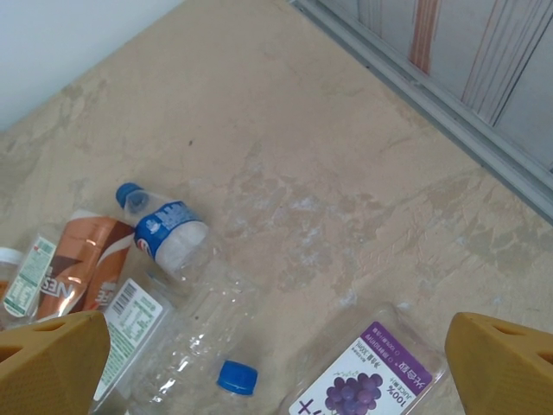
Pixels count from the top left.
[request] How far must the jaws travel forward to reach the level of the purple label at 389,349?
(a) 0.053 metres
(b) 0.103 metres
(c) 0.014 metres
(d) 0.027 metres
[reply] b
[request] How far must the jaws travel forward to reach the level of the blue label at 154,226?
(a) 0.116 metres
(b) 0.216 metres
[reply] b
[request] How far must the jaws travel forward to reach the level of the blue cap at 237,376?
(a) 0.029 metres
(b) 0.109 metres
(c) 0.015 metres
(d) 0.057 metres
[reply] b
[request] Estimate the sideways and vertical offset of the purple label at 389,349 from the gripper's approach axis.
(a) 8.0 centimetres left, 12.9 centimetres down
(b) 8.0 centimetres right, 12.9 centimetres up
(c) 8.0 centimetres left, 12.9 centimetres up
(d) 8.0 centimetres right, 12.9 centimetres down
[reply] d
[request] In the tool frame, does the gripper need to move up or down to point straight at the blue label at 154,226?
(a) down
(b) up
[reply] a
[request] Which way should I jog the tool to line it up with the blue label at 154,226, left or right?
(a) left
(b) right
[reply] a
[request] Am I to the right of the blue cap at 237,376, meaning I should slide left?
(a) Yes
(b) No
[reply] a
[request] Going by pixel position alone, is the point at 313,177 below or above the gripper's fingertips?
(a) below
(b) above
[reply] b
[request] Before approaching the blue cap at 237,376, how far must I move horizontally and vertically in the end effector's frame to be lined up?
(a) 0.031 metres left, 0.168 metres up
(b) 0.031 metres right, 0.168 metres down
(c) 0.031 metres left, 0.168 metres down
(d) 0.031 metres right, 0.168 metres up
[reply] c
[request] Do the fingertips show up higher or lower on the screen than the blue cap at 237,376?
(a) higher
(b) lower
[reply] a
